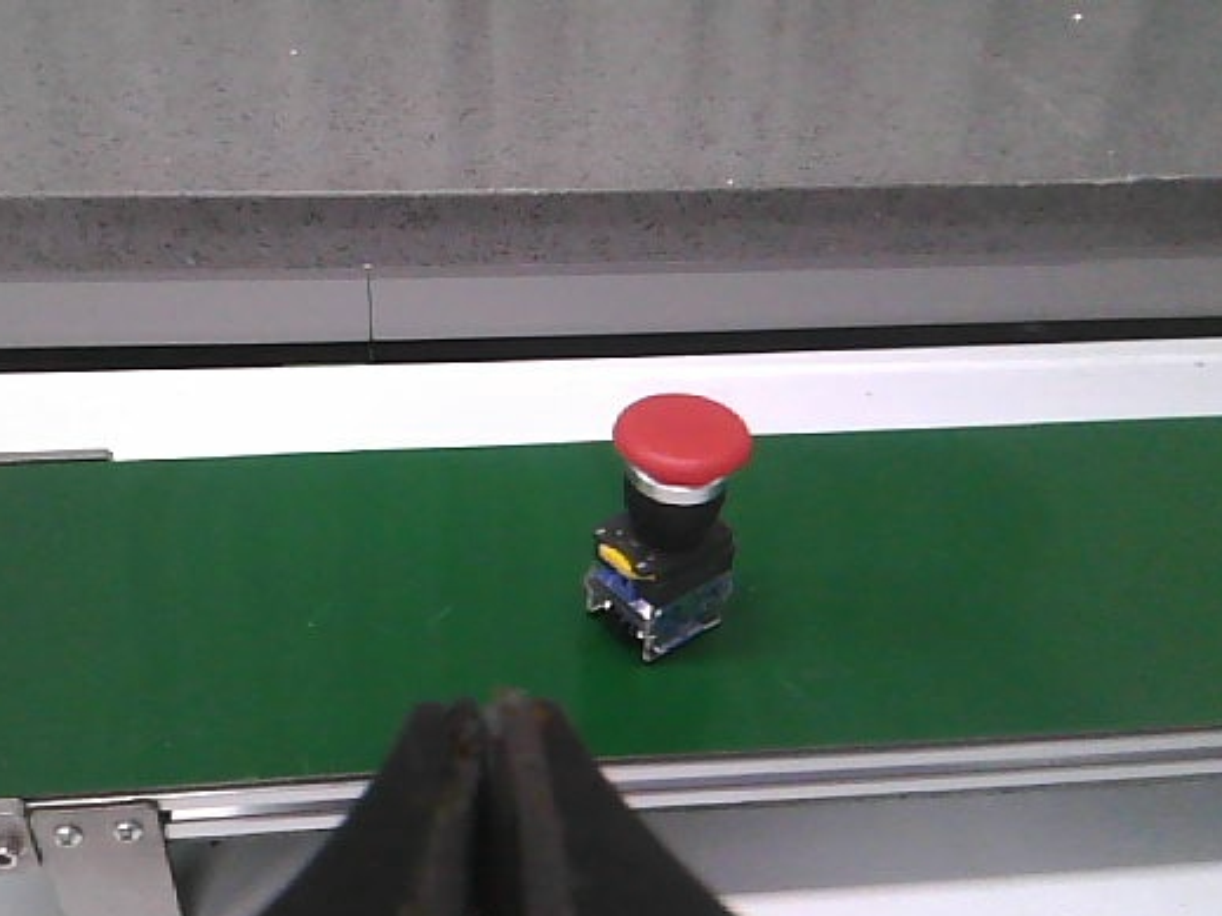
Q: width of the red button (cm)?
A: About 3.6 cm.
